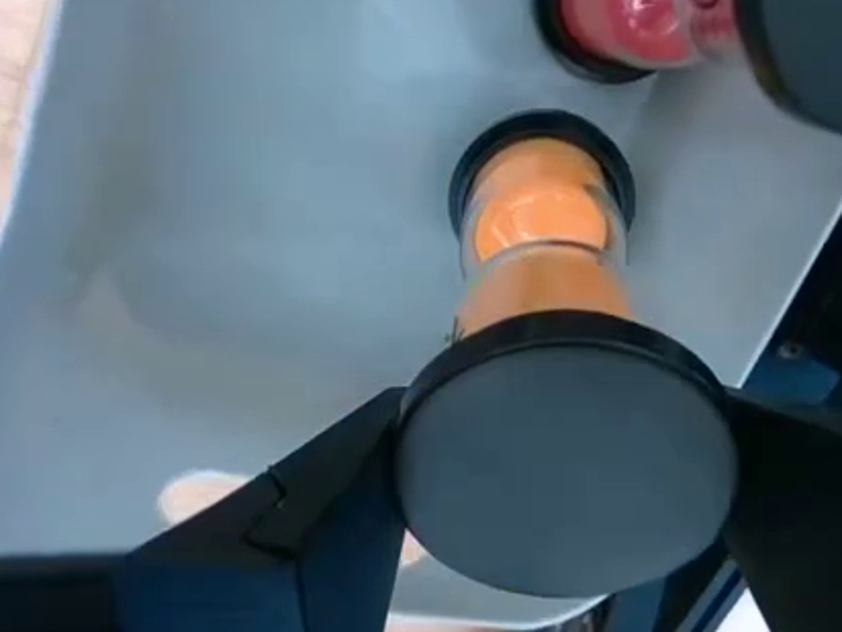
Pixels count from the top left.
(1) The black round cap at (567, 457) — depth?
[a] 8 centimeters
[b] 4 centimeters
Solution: a
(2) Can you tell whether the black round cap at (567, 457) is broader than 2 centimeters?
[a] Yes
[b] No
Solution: a
